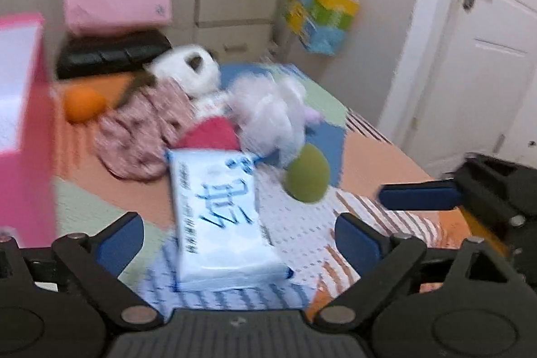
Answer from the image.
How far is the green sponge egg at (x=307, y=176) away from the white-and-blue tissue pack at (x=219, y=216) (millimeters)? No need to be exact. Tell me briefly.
That's roughly 94 millimetres.
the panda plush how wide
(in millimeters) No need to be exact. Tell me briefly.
Somewhere near 77 millimetres.
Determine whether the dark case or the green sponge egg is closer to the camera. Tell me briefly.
The green sponge egg, it seems.
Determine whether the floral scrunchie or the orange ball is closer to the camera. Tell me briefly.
Looks like the floral scrunchie.
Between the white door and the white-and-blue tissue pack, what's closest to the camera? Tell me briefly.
The white-and-blue tissue pack is closer to the camera.
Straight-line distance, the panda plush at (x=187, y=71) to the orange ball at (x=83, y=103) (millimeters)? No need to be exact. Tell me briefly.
About 122 millimetres, straight-line.
